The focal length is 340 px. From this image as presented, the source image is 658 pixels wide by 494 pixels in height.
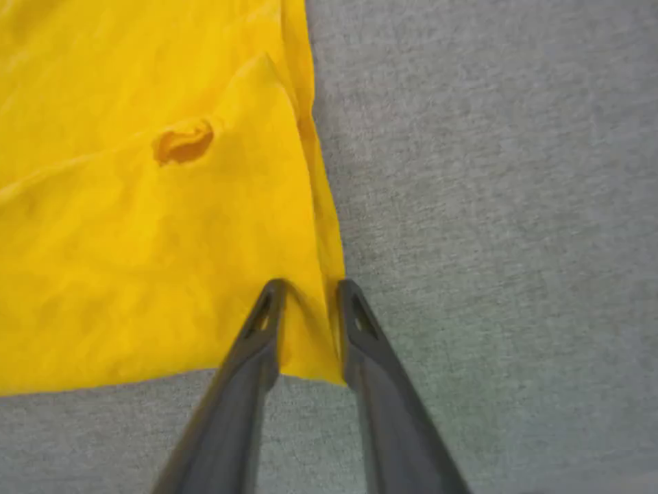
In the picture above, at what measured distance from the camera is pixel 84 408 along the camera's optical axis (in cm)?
12.1

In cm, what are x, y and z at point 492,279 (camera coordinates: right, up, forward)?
(5.1, -1.0, 10.9)

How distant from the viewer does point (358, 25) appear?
115 mm

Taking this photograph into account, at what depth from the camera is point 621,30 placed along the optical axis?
108 millimetres

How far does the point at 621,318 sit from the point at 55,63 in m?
0.211

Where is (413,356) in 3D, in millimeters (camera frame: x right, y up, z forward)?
(27, -36, 112)

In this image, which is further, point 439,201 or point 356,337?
point 439,201

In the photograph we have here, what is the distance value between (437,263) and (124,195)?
106 millimetres

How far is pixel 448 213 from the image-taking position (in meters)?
0.110

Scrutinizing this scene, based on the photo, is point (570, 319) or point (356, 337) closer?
point (356, 337)

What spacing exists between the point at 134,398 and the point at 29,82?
0.408ft

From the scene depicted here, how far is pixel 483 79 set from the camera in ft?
0.359

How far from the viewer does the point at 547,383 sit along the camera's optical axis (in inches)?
4.26

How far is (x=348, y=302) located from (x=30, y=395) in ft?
0.440

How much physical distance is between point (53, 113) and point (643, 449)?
230 mm

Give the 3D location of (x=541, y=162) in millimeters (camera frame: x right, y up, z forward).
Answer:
(66, 26, 107)

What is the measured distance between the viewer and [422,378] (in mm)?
112

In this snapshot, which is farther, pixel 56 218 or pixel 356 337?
pixel 56 218

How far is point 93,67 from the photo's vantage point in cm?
11.5

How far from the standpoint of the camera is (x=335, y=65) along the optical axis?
0.114 metres

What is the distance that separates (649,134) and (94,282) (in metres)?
0.186
